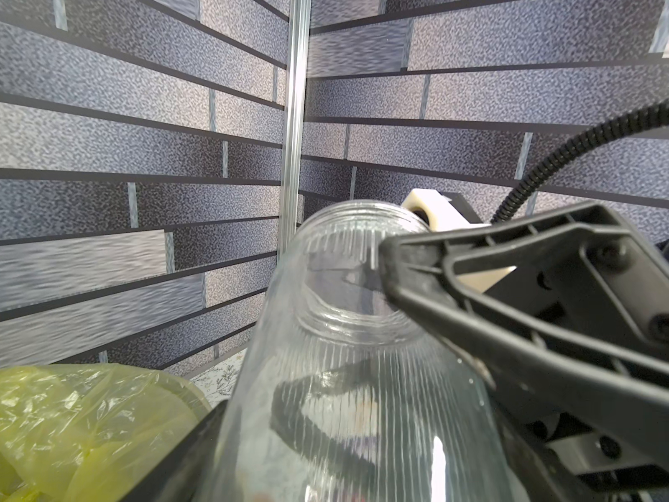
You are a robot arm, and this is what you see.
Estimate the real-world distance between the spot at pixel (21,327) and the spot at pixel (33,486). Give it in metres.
0.338 metres

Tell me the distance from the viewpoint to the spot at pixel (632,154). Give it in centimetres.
36.6 centimetres

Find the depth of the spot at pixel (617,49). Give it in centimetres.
35.8 centimetres

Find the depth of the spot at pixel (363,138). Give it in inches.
24.1 inches

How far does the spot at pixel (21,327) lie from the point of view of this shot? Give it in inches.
16.8 inches

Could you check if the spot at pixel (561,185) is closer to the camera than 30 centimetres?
no

